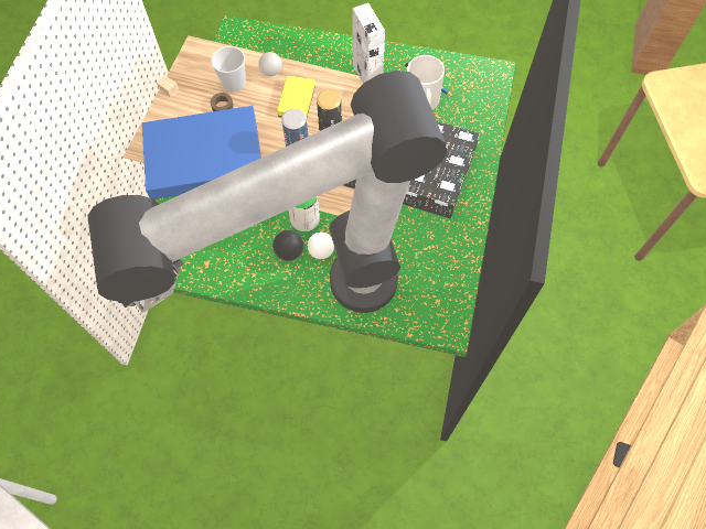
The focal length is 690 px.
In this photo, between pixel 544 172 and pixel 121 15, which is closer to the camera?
pixel 544 172

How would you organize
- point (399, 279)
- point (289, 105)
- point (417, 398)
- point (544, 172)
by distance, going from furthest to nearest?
point (417, 398), point (289, 105), point (399, 279), point (544, 172)

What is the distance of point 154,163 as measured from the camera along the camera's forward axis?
152.6 cm

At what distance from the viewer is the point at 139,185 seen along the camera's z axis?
2.021 meters

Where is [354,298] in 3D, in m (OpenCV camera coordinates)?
(0.003, 0.068, 1.395)

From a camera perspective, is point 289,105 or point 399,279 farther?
point 289,105

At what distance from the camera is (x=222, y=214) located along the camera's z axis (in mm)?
941

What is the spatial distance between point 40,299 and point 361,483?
1236 mm

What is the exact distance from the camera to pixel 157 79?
6.539 ft

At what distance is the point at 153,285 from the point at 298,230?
0.550 m

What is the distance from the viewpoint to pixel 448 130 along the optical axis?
153.7cm

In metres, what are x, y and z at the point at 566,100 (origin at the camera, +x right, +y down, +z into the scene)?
(0.351, -0.269, 1.147)

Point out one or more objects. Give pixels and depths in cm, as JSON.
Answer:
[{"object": "box", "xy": [196, 149], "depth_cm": 154.1}, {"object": "ball", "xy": [288, 245], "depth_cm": 141.5}, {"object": "sponge", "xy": [296, 95], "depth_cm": 162.4}]

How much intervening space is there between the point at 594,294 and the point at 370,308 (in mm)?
1184

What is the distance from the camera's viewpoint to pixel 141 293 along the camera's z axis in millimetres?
982

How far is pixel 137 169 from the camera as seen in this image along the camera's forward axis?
198.3cm

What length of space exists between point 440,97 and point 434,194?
31.0 centimetres

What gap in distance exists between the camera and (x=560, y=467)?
2.068 meters
